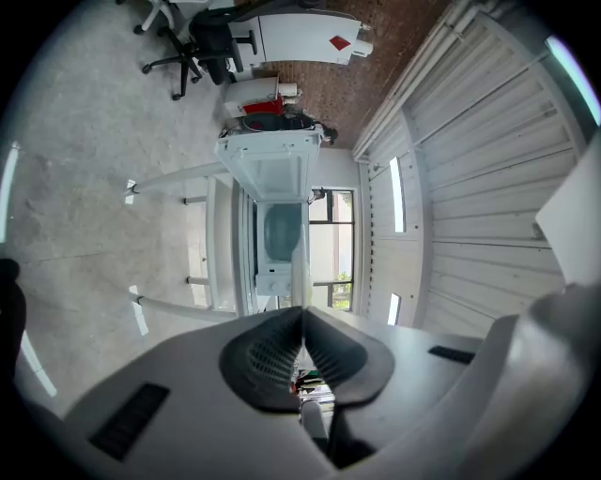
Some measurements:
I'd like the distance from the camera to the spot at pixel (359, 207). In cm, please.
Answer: 320.6
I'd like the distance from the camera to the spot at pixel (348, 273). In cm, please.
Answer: 341.3
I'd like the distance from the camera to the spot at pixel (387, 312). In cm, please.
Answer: 241.2
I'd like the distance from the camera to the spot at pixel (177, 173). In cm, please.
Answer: 46.8
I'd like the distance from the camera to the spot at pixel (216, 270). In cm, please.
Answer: 55.1
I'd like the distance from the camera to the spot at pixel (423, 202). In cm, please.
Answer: 143.1
